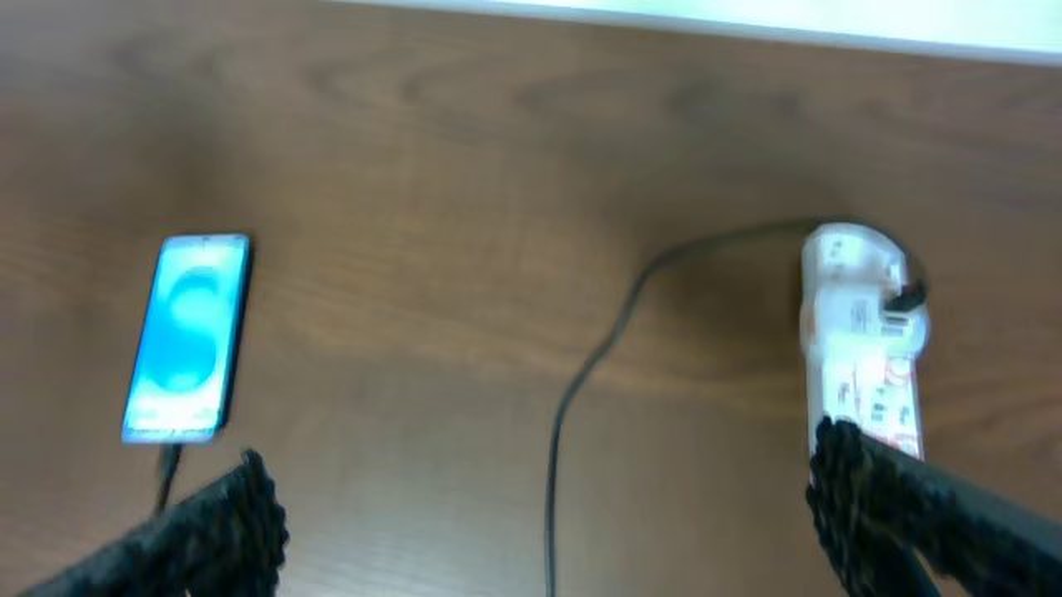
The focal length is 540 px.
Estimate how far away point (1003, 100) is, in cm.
46.8
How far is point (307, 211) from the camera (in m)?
0.448
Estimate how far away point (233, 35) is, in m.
0.509
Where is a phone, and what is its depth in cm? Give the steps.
Position in the image: (193, 320)
Opposite edges: (171, 441), (206, 235)
Apparent size = sqrt((206 - 171)**2 + (441 - 235)**2) = 209 px
True size ~ 16.1 cm
Distance = focal length * true size / apparent size = 540 * 16.1 / 209 = 41.6 cm
